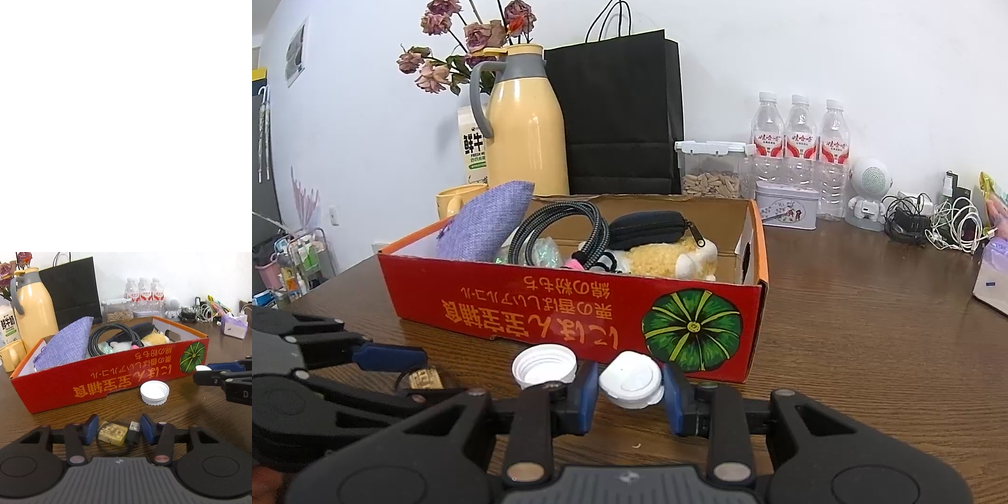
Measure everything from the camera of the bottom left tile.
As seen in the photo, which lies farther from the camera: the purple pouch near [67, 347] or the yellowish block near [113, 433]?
The purple pouch
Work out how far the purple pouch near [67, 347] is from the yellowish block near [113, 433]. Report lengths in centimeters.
14.3 cm
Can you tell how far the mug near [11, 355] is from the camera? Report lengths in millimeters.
312 mm
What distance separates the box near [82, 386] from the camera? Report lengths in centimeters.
19.5 cm
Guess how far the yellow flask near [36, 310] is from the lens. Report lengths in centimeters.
34.6 cm
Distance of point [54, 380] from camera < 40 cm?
Yep
